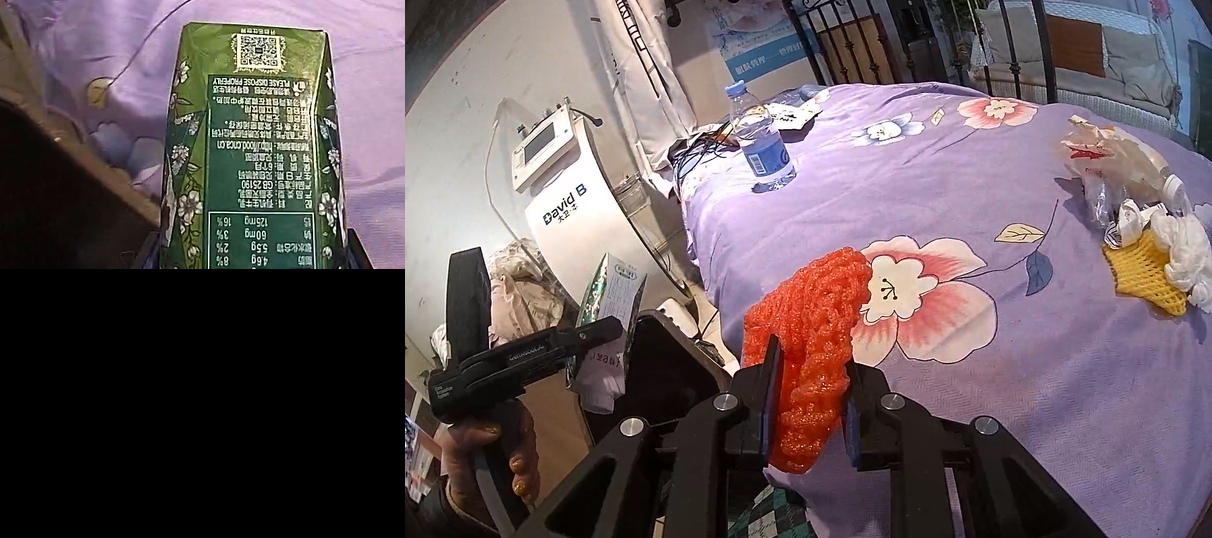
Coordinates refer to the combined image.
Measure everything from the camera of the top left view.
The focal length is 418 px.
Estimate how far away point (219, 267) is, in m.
0.092
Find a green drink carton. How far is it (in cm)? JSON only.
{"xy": [253, 224], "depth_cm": 9.7}
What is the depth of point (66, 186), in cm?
25.0
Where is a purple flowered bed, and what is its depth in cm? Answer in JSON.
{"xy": [253, 2], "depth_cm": 32.6}
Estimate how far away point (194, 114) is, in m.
0.110
